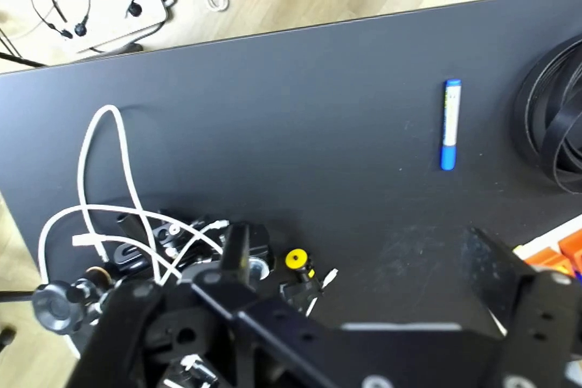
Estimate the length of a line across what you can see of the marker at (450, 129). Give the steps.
Physical span ~ 13.3 cm
Edges: (448, 170), (453, 79)
Span in the image = sqrt((453 - 448)**2 + (170 - 79)**2) = 91 px
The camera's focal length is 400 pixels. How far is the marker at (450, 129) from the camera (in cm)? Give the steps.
Distance from the camera = focal length * physical span / span in the image = 400 * 13.3 / 91 = 58.5 cm
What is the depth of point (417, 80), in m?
0.542
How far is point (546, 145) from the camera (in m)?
0.541
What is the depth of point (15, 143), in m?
0.570
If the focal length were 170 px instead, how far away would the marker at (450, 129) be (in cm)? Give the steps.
Distance from the camera = focal length * physical span / span in the image = 170 * 13.3 / 91 = 24.8 cm
